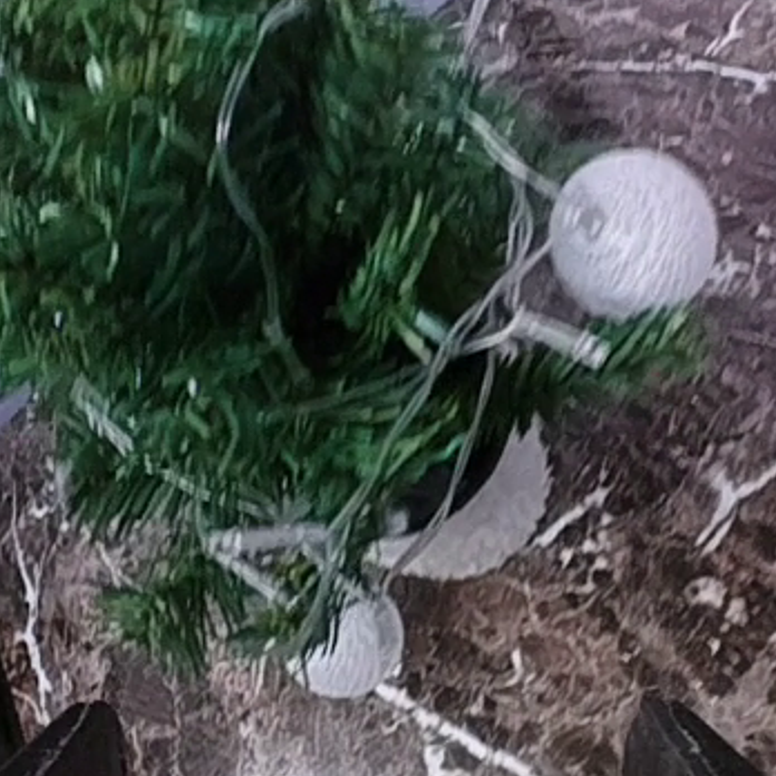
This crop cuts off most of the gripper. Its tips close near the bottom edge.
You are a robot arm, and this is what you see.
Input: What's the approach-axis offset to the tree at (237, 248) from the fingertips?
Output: approx. 4.1 inches
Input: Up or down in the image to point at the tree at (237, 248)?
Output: up
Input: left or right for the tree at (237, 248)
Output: left
